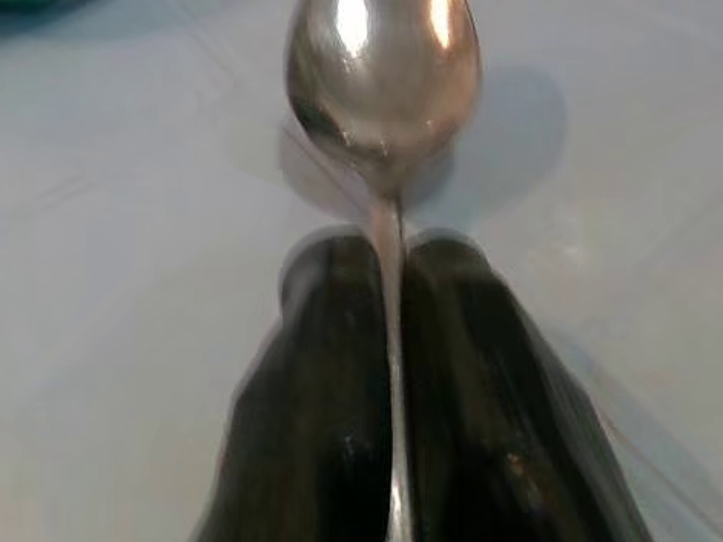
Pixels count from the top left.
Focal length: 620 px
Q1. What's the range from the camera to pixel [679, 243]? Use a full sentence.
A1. The photo places pixel [679, 243] at a depth of 12.3 centimeters.

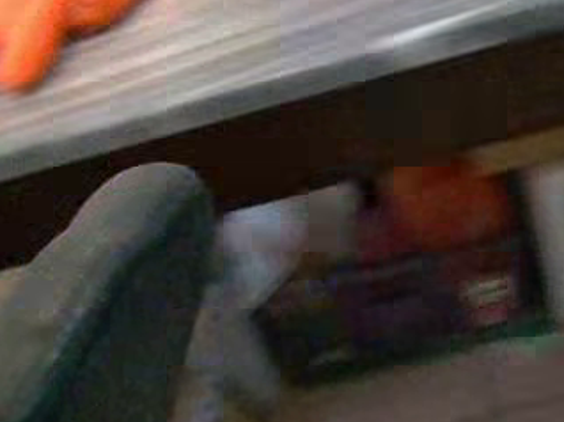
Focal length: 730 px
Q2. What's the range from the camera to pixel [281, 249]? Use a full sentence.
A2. The photo places pixel [281, 249] at a depth of 98.2 centimeters.

